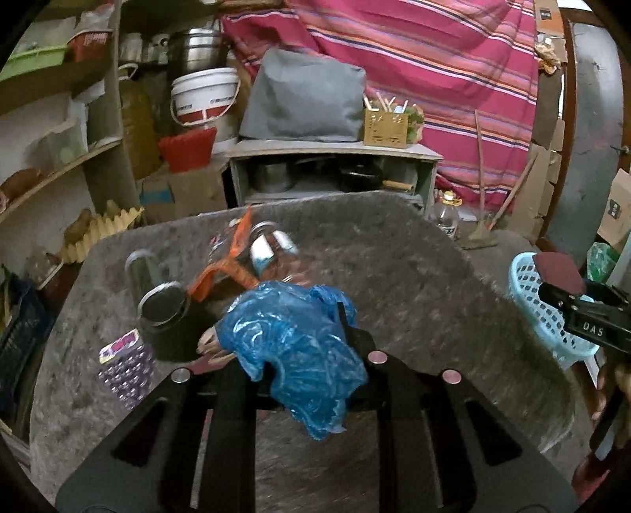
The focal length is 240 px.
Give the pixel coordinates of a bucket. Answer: (205, 98)
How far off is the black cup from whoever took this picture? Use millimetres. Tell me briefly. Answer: The camera sees the black cup at a depth of 182 millimetres.
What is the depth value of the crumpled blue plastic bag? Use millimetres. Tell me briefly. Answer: The z-distance from the camera to the crumpled blue plastic bag is 71 millimetres.
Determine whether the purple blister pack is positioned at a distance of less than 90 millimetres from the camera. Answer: No
